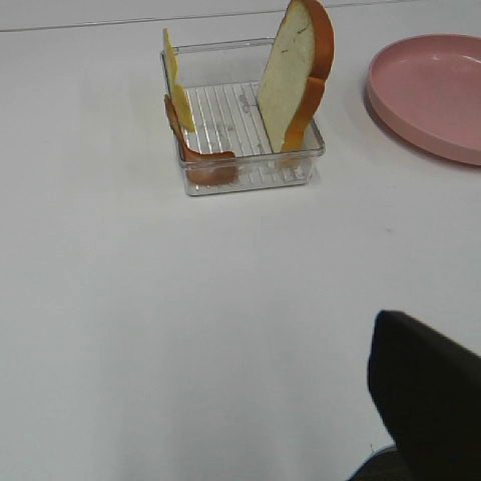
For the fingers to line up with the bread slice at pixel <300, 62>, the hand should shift 118 millimetres right.
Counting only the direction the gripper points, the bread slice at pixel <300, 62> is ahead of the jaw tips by 364 millimetres.
